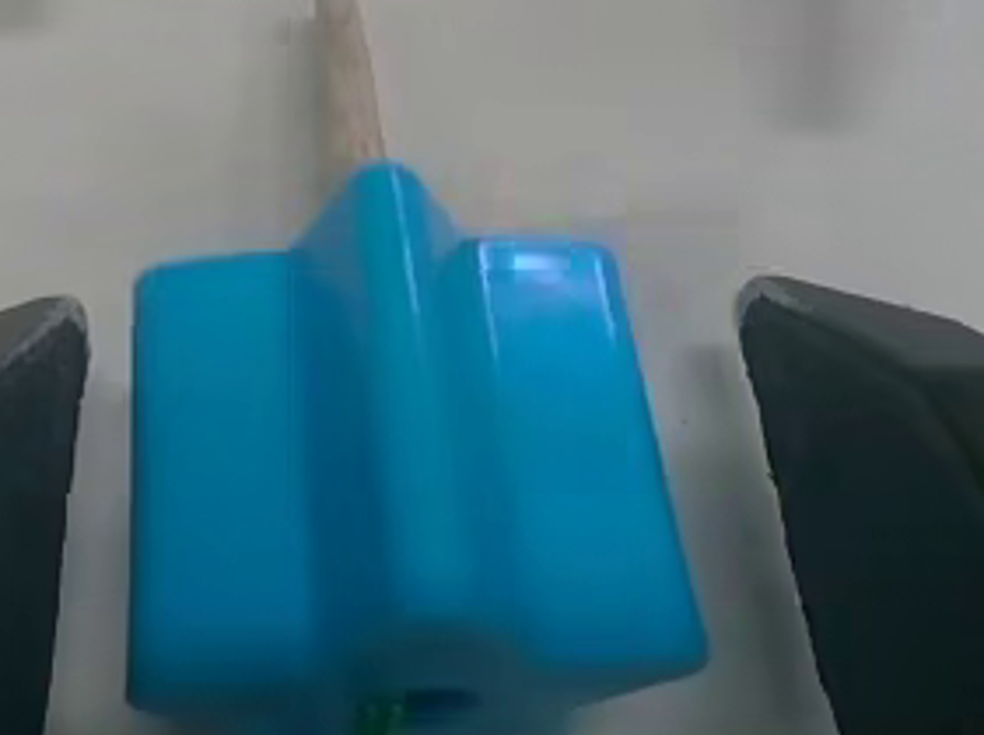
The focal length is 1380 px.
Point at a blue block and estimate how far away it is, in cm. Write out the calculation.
Pixel: (404, 491)
Opposite edges: (133, 476), (658, 449)
Size in the image = sqrt((658 - 133)^2 + (476 - 449)^2) = 526 px
True size: about 3.2 cm
Distance from the camera = focal length * true size / size in the image = 1380 * 3.2 / 526 = 8.4 cm
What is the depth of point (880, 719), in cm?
7.5
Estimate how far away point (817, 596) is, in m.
0.083
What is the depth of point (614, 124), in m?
0.116
